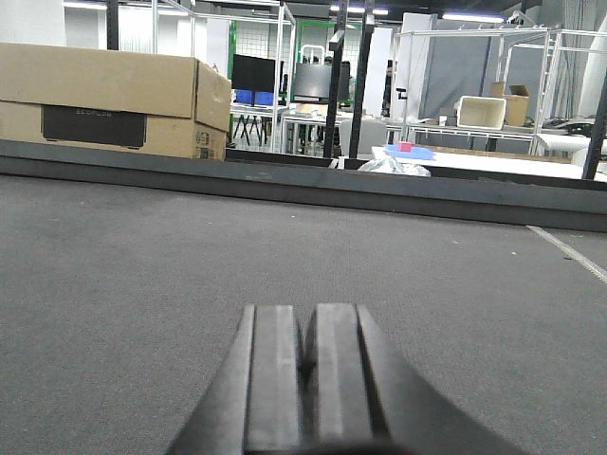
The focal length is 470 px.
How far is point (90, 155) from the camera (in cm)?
100.8
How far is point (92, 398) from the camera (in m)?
0.352
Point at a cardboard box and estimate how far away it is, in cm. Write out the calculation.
Pixel: (123, 101)
Opposite edges: (108, 149), (117, 53)
Size in pixels = sqrt((117 - 108)^2 + (149 - 53)^2) = 96 px
Real size: about 20.3 cm
Distance from the camera = focal length * real size / size in pixels = 470 * 20.3 / 96 = 99.4 cm
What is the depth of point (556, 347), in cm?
48.2
